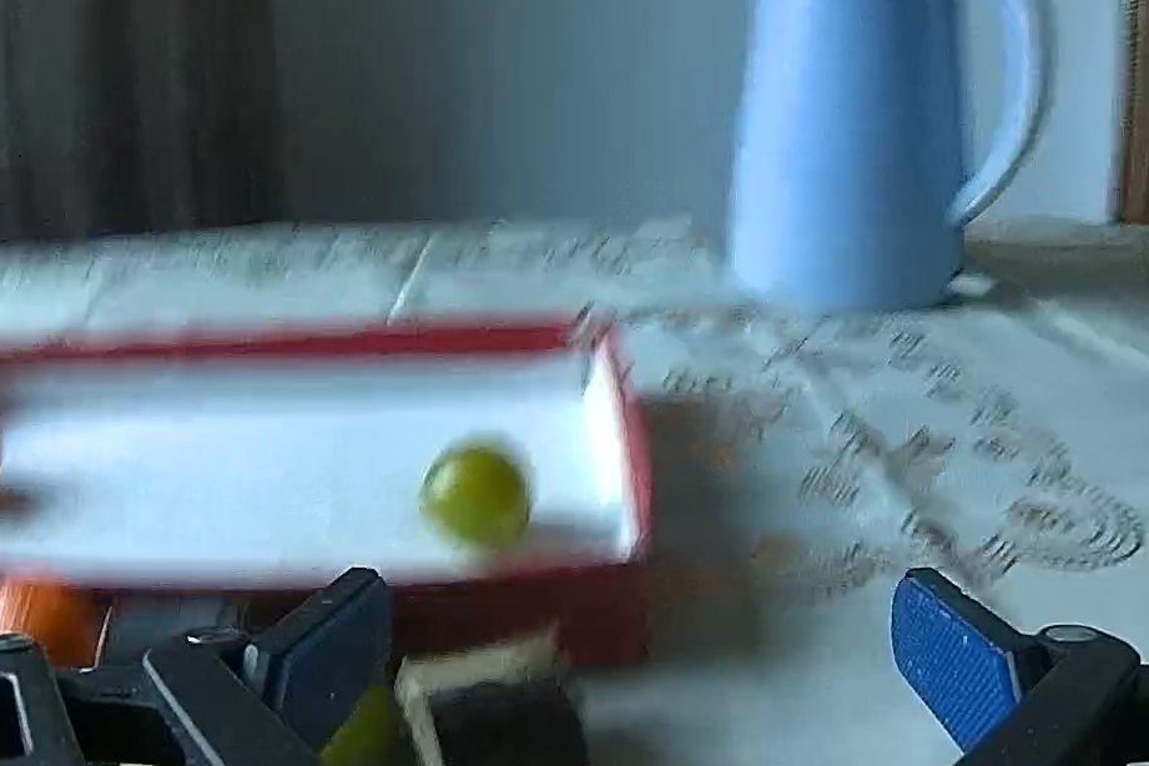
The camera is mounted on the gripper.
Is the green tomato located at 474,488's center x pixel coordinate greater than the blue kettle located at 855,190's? no
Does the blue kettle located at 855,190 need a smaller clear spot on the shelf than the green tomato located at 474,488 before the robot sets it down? no
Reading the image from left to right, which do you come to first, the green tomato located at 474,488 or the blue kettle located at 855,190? the green tomato
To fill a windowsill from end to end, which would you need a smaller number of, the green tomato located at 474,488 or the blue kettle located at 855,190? the blue kettle
